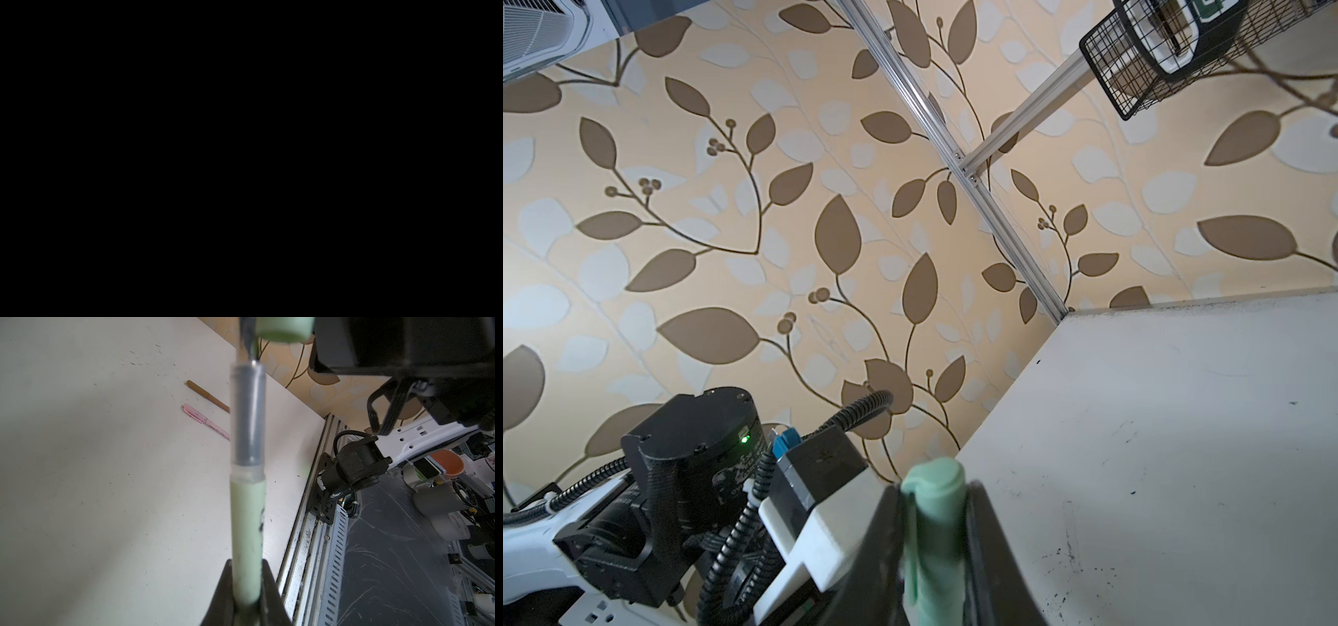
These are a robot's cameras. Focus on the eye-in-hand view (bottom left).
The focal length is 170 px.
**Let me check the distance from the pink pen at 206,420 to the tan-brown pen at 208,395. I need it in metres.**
0.076 m

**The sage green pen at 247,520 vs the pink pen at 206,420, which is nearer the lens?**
the sage green pen

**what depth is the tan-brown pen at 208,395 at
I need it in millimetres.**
427 mm

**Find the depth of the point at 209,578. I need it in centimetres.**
26.9 cm

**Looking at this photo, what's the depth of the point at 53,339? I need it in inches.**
13.5 in

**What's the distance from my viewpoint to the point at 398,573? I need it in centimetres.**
41.9 cm

